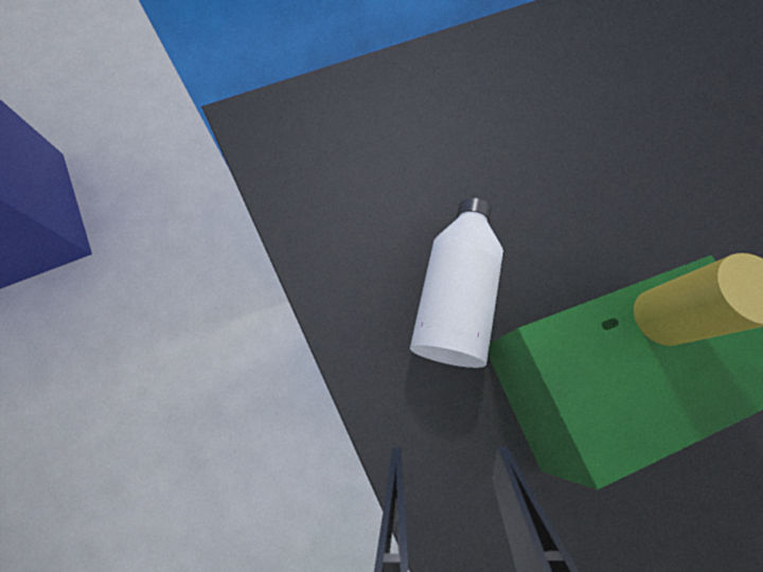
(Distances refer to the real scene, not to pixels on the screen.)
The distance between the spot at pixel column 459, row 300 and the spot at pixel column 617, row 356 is 12 centimetres.
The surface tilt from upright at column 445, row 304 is 63°.
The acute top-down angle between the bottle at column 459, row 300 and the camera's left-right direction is 76°.
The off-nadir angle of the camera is 20°.
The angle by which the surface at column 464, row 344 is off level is 9°.
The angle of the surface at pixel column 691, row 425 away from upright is 90°.
